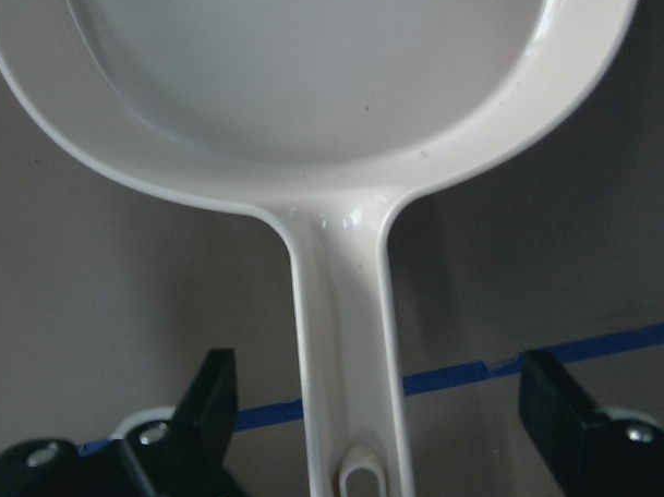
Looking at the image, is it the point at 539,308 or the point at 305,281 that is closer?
the point at 305,281

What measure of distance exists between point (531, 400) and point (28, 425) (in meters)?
0.218

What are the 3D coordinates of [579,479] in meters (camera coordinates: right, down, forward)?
(0.053, 0.050, 0.107)

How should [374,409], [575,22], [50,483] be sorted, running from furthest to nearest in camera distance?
[575,22] > [374,409] > [50,483]

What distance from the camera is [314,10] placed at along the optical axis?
20.9cm

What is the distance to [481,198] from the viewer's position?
0.223m

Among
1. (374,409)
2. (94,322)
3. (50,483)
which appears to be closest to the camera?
(50,483)

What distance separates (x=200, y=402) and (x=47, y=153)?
15.7 cm

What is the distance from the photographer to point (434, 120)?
0.713ft

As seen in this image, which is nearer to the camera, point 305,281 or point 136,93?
point 305,281

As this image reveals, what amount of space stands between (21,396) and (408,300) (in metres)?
0.180

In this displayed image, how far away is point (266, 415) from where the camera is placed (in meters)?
0.231

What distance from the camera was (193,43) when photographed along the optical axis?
21.1cm

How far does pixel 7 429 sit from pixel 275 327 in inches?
5.19

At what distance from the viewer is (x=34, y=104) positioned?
191 millimetres

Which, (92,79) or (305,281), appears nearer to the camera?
(305,281)

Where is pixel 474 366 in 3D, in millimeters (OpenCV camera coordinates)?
(65, 54, 230)

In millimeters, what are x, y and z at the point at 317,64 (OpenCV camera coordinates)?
(-6, -78, 213)

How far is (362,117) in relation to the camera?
0.217 m

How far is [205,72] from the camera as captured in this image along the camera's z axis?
0.213m

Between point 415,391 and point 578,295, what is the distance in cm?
8.6

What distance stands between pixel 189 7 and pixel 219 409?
0.166 metres

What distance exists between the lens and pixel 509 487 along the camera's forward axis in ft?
0.769
